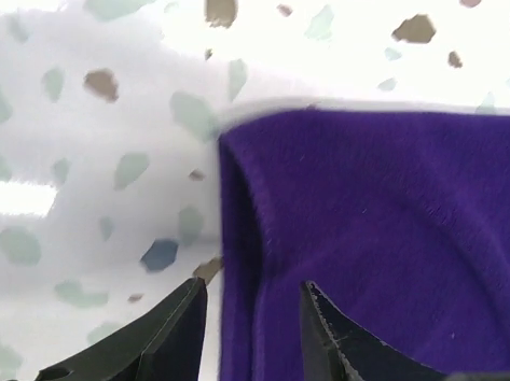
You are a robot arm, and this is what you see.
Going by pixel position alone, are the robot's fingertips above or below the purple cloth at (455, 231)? below
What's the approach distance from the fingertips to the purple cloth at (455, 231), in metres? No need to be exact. approx. 0.05 m
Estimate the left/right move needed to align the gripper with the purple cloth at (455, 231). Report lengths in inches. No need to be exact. right: 4 in
